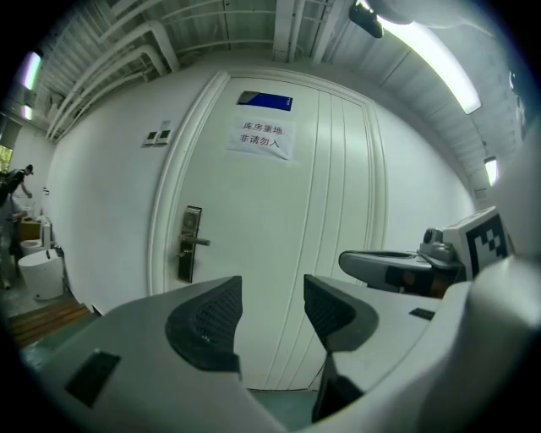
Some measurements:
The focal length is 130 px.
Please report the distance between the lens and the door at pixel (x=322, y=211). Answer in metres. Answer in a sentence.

Measured from the camera, the door at pixel (x=322, y=211) is 0.525 metres away.

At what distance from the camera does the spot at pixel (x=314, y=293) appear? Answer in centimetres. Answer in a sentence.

The camera sees the spot at pixel (x=314, y=293) at a depth of 7.6 centimetres.

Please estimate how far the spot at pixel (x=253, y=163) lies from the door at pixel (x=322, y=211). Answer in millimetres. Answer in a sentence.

The real-world distance between the spot at pixel (x=253, y=163) and the door at pixel (x=322, y=211) is approximately 362 millimetres.

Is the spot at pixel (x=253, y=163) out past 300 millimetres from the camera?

Yep

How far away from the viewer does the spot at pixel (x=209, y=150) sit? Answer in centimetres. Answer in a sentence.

Along the camera's viewing axis, the spot at pixel (x=209, y=150) is 52.3 centimetres out.

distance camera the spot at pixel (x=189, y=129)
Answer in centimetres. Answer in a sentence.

The camera sees the spot at pixel (x=189, y=129) at a depth of 50.8 centimetres.

